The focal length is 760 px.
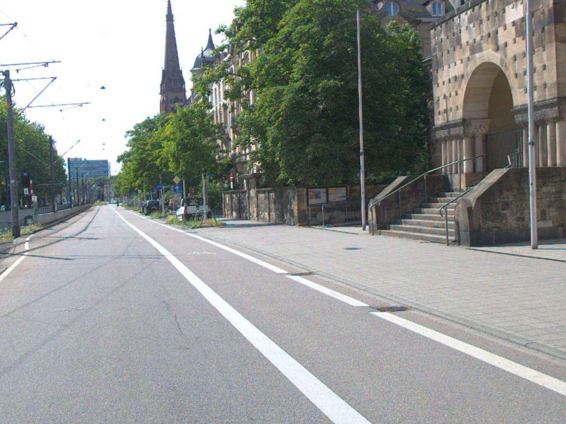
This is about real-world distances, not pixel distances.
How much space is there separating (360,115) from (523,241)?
15.4 meters

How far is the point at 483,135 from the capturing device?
25.8 m

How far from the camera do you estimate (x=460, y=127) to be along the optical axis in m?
25.0

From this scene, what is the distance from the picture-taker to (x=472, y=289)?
12.0 m

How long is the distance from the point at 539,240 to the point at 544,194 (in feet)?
8.12

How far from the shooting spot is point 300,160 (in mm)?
33344

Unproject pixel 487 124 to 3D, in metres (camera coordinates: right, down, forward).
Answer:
(6.60, -2.71, 24.93)

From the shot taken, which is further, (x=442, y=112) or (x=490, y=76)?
(x=442, y=112)

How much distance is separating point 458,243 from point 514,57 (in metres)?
5.56

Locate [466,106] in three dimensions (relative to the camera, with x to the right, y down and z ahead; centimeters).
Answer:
(590, -326, 2472)

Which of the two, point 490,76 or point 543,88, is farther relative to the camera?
point 490,76

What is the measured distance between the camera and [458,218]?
1993 centimetres

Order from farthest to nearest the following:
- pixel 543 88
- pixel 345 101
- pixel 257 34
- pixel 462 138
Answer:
1. pixel 257 34
2. pixel 345 101
3. pixel 462 138
4. pixel 543 88

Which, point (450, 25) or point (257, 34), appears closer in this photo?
point (450, 25)

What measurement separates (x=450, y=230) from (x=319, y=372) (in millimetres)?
14762

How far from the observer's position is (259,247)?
22.6 meters

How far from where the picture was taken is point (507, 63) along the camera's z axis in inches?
867

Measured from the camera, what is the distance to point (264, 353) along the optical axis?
307 inches

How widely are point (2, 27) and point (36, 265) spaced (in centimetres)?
1046

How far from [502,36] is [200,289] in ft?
44.0

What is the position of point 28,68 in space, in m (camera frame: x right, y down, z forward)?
(-8.37, -4.51, 24.40)

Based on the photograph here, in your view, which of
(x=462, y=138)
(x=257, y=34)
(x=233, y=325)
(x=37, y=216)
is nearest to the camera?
(x=233, y=325)

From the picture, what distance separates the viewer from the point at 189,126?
40164mm
